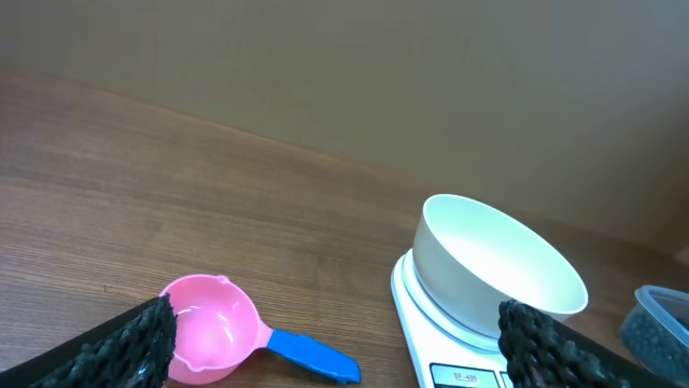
What's the sideways correction so the jaws line up with the white bowl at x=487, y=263?

right: 6.6 in

Tell me how much farther the gripper must advance to line up with the white scale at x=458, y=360.

~5.4 in

Find how much the white scale is above or below the end effector axis, per the wrist camera.

down: 7.5 in

The white bowl: how far in front of the fingers, along the direction the hand points?

~10.3 in

What lateral correction lines the TCP up with the white scale?

right: 3.9 in

